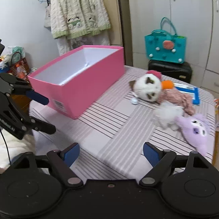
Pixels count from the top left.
The purple plush at x=195, y=130 sits 0.222 m from the camera.
The white cat plush at x=148, y=87 is at a depth of 0.312 m.
Along the camera's viewing axis, the white fluffy toy at x=166, y=114 is 0.254 m out.
Of the surface at x=104, y=17 and the open pink box at x=86, y=87, the camera is farther from the surface at x=104, y=17.
The depth of the surface at x=196, y=75 is 0.913 m.
From the surface at x=26, y=139 to the purple plush at x=195, y=130 it is 0.861 m.
From the viewpoint of this photo, the surface at x=83, y=152 is 0.262 m away.
The segment joining the white cat plush at x=148, y=87 and the surface at x=196, y=75 has a length of 0.954 m.
